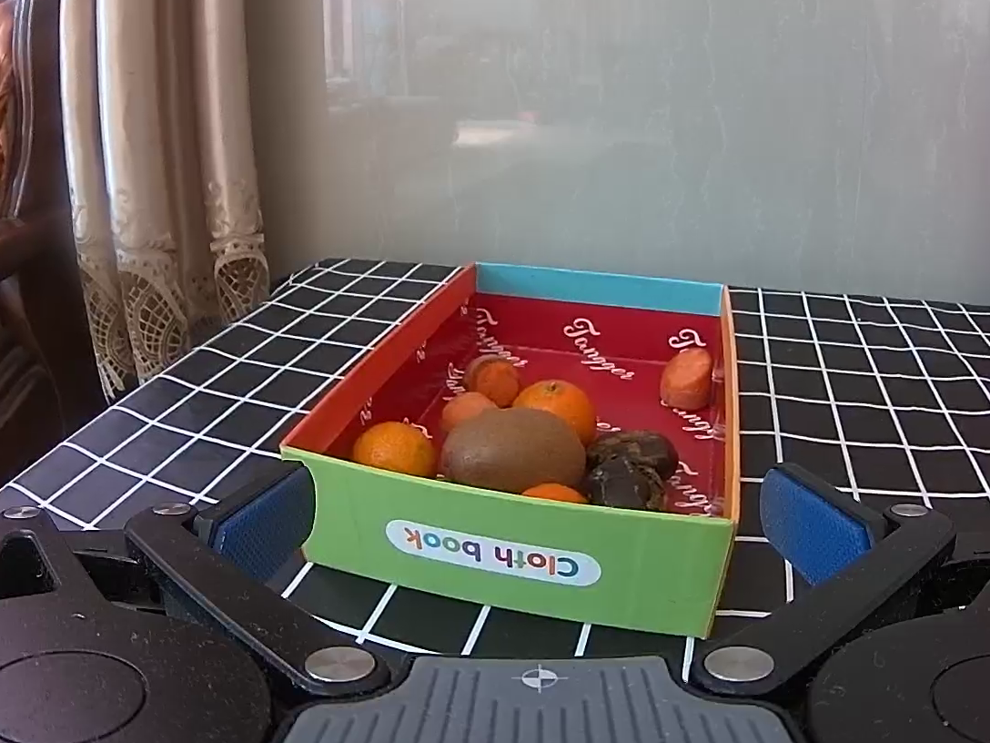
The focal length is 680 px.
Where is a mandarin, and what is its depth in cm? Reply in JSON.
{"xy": [396, 450], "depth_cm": 27.7}
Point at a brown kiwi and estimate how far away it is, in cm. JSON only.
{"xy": [511, 450], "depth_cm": 26.7}
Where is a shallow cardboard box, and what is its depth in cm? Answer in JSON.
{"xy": [532, 564], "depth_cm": 22.2}
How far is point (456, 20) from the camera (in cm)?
60.5
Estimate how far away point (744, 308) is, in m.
0.535
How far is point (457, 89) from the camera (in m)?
0.626
